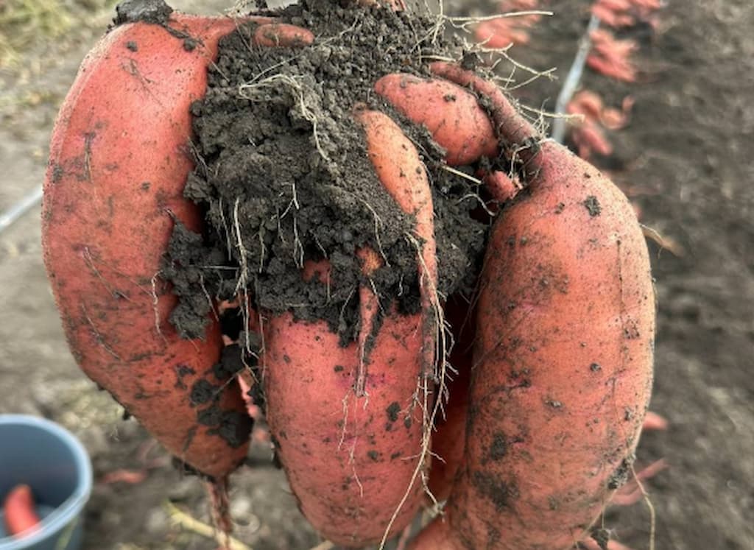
Distance of pixel x=372, y=191 from the lens in inches? Format: JSON
Answer:
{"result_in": 20.3}
Distance of the red-skinned sweet potato at x=133, y=233 from the lens in inches? Format: JSON
Answer:
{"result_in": 21.0}
Distance of the orange sweet potato at x=553, y=355 from the lens in inches? Format: JSON
Answer:
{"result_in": 21.1}
Distance of pixel x=129, y=244 from the lens in inches? Format: JSON
Answer:
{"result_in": 21.0}
Distance of pixel x=294, y=126 from the lens in inches? Format: JSON
Answer:
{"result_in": 20.2}
Distance of pixel x=78, y=160 from the lens in inches? Format: JSON
Answer:
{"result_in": 20.6}
